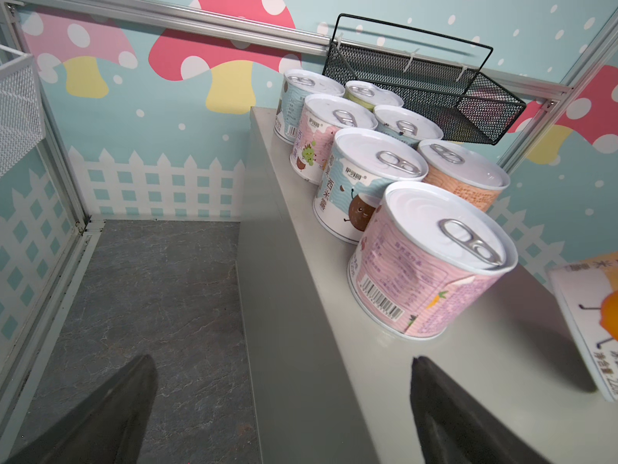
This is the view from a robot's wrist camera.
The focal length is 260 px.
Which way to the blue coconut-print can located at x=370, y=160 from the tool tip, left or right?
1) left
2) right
2)
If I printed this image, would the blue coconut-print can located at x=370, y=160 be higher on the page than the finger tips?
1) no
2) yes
2)
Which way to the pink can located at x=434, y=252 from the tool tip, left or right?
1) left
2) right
2)
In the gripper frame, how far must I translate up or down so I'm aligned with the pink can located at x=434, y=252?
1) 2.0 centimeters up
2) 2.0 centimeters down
1)
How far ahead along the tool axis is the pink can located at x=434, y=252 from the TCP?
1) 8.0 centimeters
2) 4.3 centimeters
2)
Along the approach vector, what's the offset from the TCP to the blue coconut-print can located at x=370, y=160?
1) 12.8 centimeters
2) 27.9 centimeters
1)
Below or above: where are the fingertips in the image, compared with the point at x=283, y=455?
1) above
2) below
1)
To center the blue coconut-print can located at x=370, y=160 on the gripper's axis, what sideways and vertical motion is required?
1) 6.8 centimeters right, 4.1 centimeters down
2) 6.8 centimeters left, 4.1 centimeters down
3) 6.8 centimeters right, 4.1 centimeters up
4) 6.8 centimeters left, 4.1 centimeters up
3)
